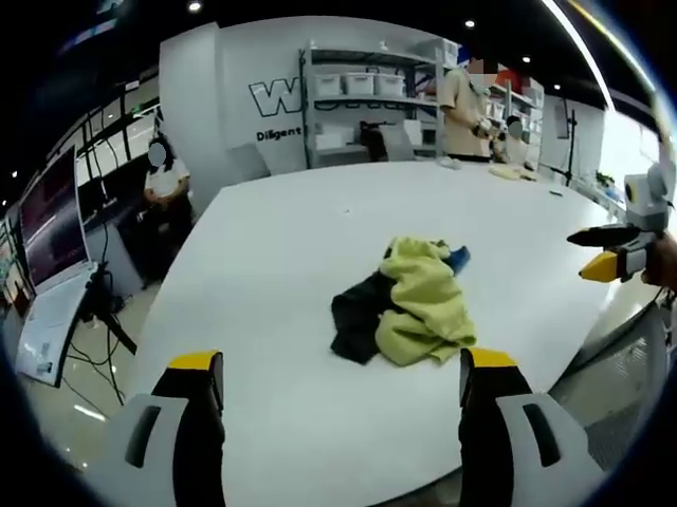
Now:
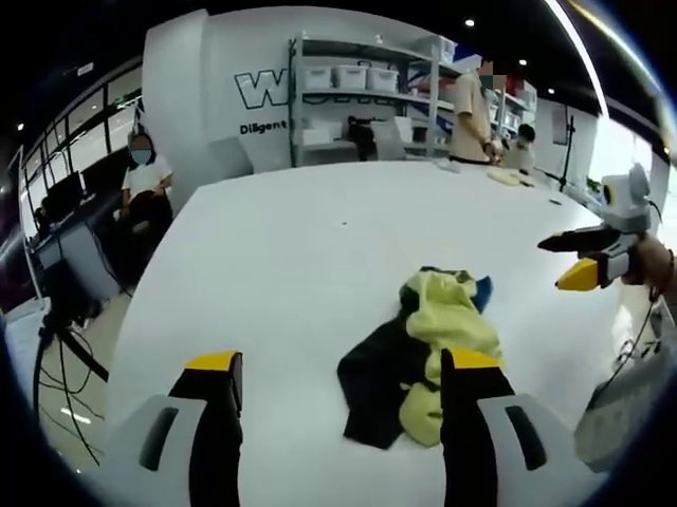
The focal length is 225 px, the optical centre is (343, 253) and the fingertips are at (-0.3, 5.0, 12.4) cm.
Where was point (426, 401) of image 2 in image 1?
[393, 321]
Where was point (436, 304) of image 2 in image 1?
[406, 254]
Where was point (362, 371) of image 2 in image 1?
[348, 304]
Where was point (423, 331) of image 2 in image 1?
[391, 267]
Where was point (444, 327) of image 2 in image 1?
[407, 265]
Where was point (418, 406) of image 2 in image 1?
[388, 326]
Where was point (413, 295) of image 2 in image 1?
[390, 250]
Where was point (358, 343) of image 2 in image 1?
[349, 289]
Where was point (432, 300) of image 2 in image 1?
[403, 252]
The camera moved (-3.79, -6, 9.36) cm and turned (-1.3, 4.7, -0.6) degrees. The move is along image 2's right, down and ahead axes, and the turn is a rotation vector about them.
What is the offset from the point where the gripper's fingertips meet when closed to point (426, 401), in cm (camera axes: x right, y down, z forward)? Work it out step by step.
Same point in image 1: (393, 321)
Lens distortion: too large to triangulate
Depth: about 16.1 cm
Right of the camera: about 7.5 cm
Down from the camera: about 13.5 cm
From the fingertips = (right, down, depth) - fingertips = (7.5, 13.5, 16.1) - (-0.3, 5.0, 12.4) = (7.8, 8.5, 3.7) cm
Between the fingers? no
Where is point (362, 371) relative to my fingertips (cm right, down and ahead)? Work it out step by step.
Same point in image 1: (348, 304)
Lens distortion: too large to triangulate
Depth: about 21.9 cm
Right of the camera: about 2.0 cm
Down from the camera: about 12.8 cm
From the fingertips = (right, down, depth) - fingertips = (2.0, 12.8, 21.9) - (-0.3, 5.0, 12.4) = (2.3, 7.8, 9.5) cm
Between the fingers? no
